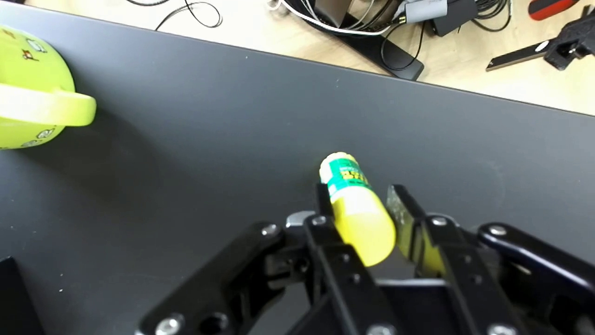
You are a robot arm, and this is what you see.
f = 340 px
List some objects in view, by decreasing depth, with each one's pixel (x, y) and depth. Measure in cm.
- black object: [370, 47], 101.5 cm
- black object: [18, 316], 26.5 cm
- black object: [190, 143], 26.3 cm
- lime green mug: [38, 98], 18.5 cm

